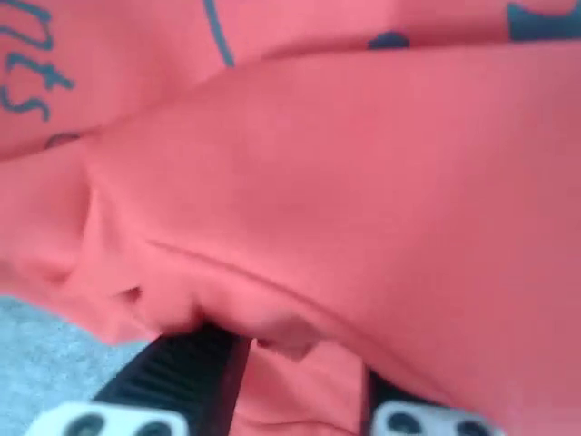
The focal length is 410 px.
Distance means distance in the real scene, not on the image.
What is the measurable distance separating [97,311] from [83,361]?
1.41 inches

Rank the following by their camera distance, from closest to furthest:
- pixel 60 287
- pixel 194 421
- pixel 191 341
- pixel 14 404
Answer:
pixel 194 421 < pixel 191 341 < pixel 60 287 < pixel 14 404

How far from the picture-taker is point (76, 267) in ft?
0.38

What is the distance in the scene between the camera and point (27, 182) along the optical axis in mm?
109

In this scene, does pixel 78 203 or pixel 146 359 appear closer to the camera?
pixel 146 359

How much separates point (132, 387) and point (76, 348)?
78 mm

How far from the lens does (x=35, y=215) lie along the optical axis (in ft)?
0.37

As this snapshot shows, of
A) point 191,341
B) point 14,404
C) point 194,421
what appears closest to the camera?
point 194,421

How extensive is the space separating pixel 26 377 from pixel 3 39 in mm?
119

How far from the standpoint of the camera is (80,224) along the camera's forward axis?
4.46 inches

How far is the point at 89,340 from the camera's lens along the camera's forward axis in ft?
0.47

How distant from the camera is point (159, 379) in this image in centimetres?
8.4

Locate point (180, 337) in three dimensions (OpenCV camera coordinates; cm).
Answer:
(-2.9, 2.9, 9.9)

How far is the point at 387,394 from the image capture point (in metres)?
0.08

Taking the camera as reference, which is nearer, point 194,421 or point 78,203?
point 194,421

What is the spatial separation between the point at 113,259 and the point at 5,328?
0.06m

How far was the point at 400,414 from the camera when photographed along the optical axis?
0.246 feet

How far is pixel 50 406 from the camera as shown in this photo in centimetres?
15.8

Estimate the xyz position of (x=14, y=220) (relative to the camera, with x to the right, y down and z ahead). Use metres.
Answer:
(-0.078, 0.000, 0.112)

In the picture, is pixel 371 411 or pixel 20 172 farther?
pixel 20 172

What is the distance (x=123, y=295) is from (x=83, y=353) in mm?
44

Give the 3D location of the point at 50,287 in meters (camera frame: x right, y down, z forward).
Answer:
(-0.072, 0.020, 0.119)
